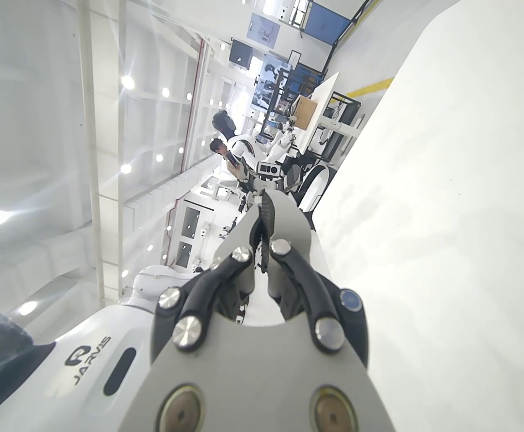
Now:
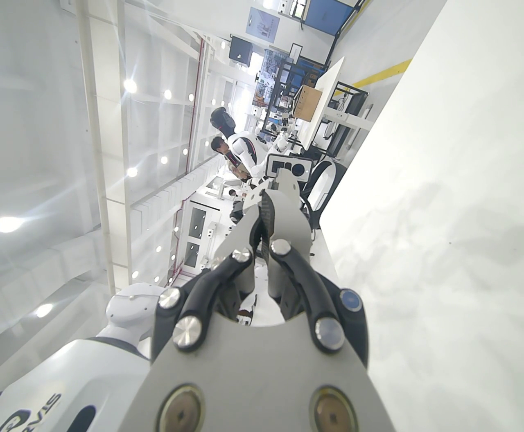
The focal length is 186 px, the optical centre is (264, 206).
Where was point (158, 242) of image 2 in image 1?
[150, 241]
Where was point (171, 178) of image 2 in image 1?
[166, 176]
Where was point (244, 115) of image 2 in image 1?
[241, 116]
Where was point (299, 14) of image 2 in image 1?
[298, 21]
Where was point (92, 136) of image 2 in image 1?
[88, 131]
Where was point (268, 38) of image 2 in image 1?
[268, 43]
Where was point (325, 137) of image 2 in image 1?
[320, 142]
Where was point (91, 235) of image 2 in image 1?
[81, 232]
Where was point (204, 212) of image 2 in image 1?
[197, 211]
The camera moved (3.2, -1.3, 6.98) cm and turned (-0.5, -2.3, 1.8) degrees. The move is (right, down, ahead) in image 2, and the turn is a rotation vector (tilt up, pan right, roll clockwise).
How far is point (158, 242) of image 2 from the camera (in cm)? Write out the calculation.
In image 1: (150, 241)
Lens distortion: small
With the camera's turn undone = (150, 241) rotated by (0.5, 2.3, -1.8) degrees = (161, 242)
Disparity in x = 161 - 158 = 3 px, too small to triangulate
Depth by eye ≈ 527.9 cm
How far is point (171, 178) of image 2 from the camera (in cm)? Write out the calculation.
In image 1: (166, 176)
Lens distortion: small
With the camera's turn undone = (166, 176) rotated by (0.5, 2.3, -1.8) degrees = (174, 178)
Disparity in x = 174 - 171 = 3 px, too small to triangulate
Depth by eye ≈ 526.1 cm
